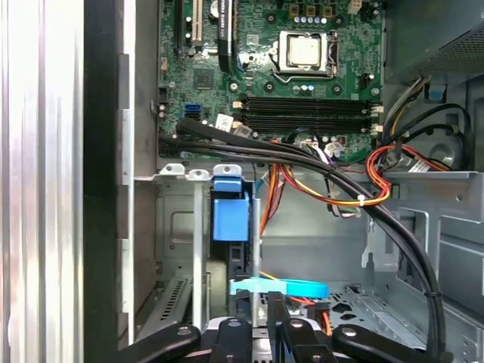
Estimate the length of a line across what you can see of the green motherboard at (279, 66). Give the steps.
Physical span ≈ 24.6 cm
Opposite edges: (159, 66), (381, 66)
Apparent span = 381 - 159 = 222 px
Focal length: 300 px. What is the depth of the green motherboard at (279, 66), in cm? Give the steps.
Distance = focal length * physical span / apparent span = 300 * 24.6 / 222 = 33.2 cm
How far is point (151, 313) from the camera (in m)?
0.247
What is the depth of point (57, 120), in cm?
33.7
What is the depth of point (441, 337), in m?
0.210
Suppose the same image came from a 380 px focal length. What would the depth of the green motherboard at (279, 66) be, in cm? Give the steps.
Distance = focal length * physical span / apparent span = 380 * 24.6 / 222 = 42.1 cm
